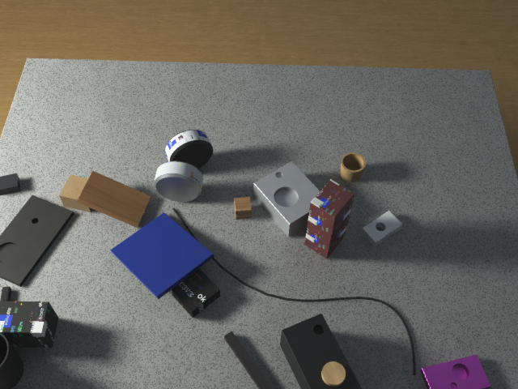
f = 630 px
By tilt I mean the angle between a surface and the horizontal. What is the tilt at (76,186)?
0 deg.

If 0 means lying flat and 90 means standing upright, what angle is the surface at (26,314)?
0 deg.

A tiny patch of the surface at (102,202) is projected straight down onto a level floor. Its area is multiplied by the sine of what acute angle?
69 deg.

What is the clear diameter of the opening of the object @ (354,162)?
39 millimetres.

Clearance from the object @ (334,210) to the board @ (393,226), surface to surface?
31 millimetres.

